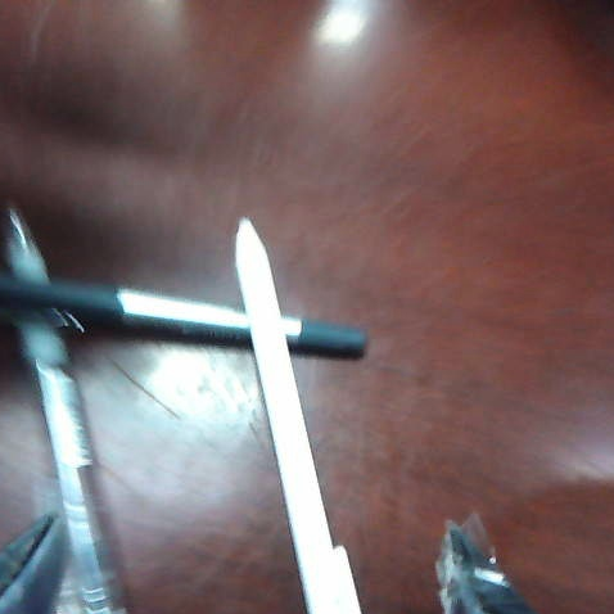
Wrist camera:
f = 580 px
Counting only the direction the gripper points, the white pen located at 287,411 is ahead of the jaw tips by 7.8 cm.
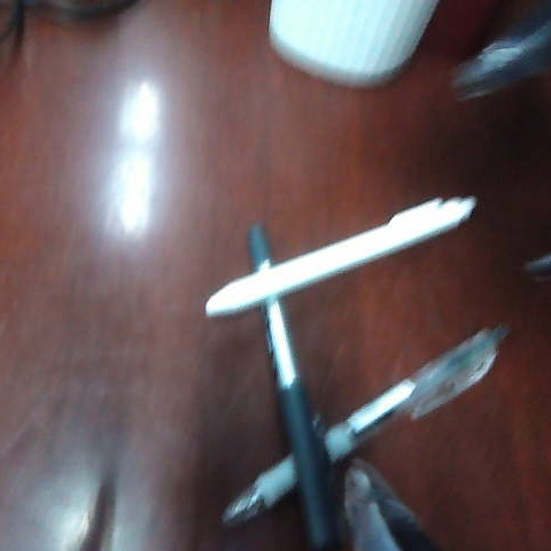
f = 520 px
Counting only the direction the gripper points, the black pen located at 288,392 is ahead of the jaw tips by 9.1 cm.
